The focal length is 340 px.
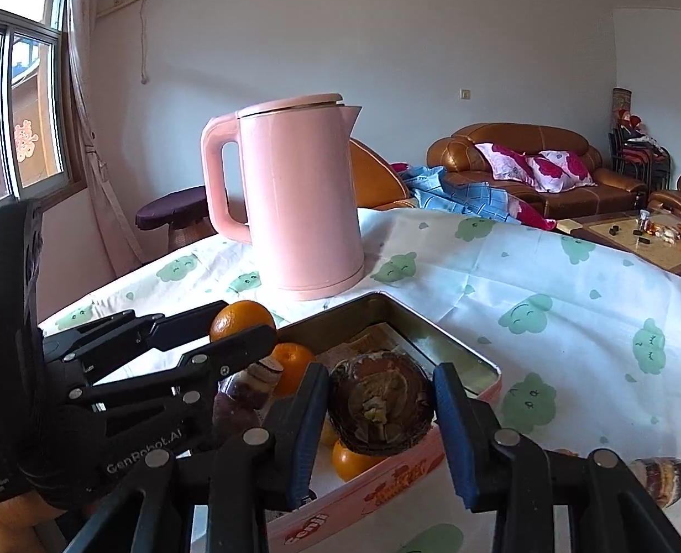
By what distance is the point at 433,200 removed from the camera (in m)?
1.292

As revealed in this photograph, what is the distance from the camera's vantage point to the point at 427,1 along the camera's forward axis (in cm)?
203.3

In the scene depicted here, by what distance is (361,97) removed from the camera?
2.306m

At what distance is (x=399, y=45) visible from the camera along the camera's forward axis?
2.180m

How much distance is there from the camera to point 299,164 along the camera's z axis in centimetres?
33.9

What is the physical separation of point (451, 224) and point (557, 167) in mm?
2538

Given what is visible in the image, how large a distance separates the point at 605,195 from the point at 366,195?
2262 millimetres

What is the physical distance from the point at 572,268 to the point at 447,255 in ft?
0.508

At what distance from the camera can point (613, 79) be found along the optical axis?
2.661 metres

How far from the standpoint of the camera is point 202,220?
6.413 ft

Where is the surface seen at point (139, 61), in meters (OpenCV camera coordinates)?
(-1.468, -1.497, 1.718)

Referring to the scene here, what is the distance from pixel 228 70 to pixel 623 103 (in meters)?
4.343

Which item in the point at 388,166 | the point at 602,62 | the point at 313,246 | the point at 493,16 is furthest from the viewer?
the point at 602,62

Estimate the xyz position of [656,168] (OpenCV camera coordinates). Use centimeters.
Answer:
(333.3, -122.0, 229.8)

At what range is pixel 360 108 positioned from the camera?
13.90 inches

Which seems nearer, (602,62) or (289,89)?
(289,89)

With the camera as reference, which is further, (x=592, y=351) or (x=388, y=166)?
(x=388, y=166)
